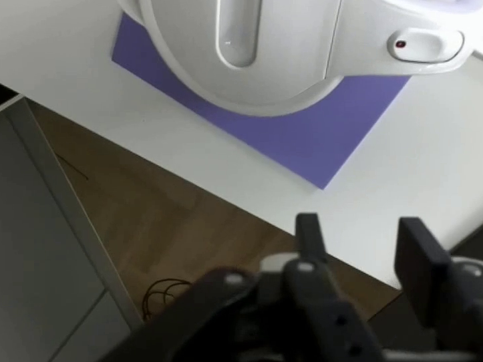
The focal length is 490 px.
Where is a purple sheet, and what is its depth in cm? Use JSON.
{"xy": [309, 139], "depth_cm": 49.1}
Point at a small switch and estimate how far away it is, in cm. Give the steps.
Position in the image: (416, 45)
Edges: (424, 62), (426, 29)
Size in the image = √((426 − 424)² + (62 − 29)²) = 33 px
True size ≈ 1.5 cm
Depth = focal length × true size / size in the image = 490 × 1.5 / 33 = 22.3 cm
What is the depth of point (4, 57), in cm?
55.6
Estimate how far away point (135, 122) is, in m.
0.552
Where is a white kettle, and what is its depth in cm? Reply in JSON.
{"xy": [267, 21], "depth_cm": 24.2}
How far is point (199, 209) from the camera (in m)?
1.730
